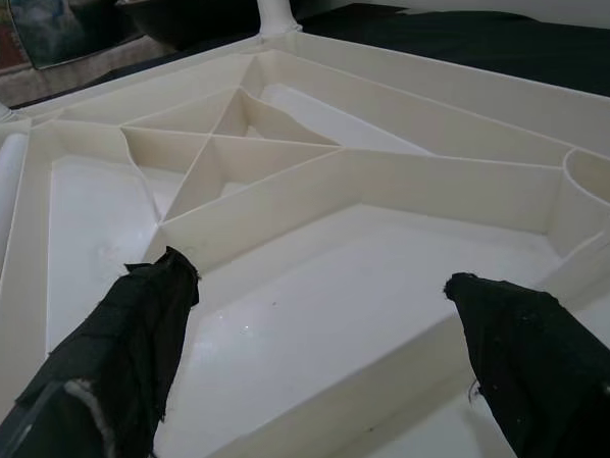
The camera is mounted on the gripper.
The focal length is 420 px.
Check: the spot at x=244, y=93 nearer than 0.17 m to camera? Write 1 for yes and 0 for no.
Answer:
0
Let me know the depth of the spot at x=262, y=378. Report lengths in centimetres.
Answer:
Roughly 13.5 cm.
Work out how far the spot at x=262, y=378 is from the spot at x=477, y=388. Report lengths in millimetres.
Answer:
Roughly 66 mm.
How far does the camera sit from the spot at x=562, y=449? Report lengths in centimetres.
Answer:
Roughly 6.6 cm.
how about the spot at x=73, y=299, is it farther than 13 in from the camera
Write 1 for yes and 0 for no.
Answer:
0
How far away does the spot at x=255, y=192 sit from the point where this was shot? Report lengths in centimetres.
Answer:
Roughly 18.4 cm.
